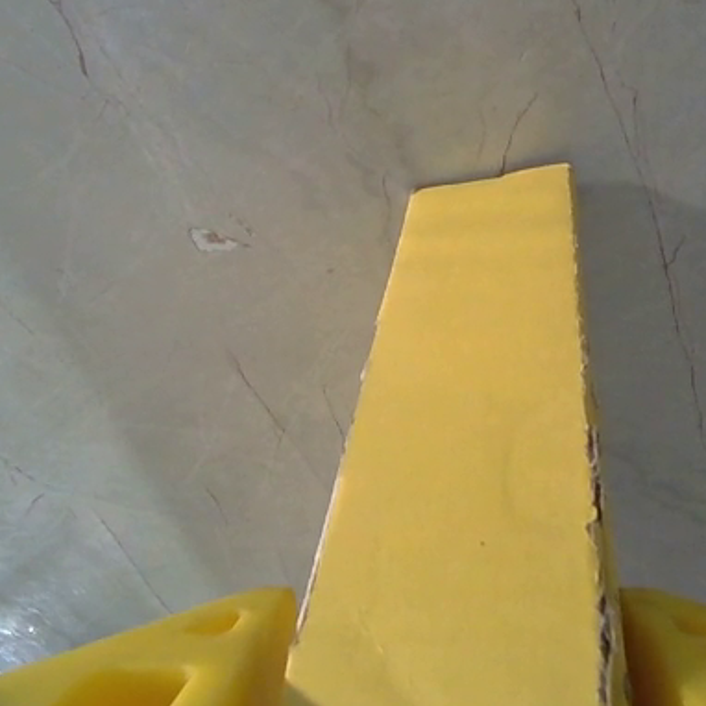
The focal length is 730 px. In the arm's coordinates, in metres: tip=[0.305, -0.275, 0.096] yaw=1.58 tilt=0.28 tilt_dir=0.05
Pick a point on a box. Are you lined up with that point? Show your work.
Box: pixel (477, 459)
Where the gripper would land: (445, 271)
Error right in the image ≈ 0.003 m
Error up in the image ≈ 0.022 m (as if seen from straight overhead; perspective puts the point's pixel below the landing spot)
Image right, in the arm's axes = (cos(yaw), sin(yaw)) = (cos(1.58), sin(1.58)) = (-0.009, 1.000)
Image up, in the arm's axes = (-sin(yaw), cos(yaw)) = (-1.000, -0.009)
Move = error right × image right + error up × image up = 0.003 × (-0.009, 1.000) + 0.022 × (-1.000, -0.009) = (-0.022, 0.003) m
Goal = tip + move = (0.305, -0.275) + (-0.022, 0.003) = (0.283, -0.272) m
Length of the move = √((-0.022)² + 0.003²) = 0.022 m
Lined up (within 0.02 m)? 0.022 ≥ 0.02, so no
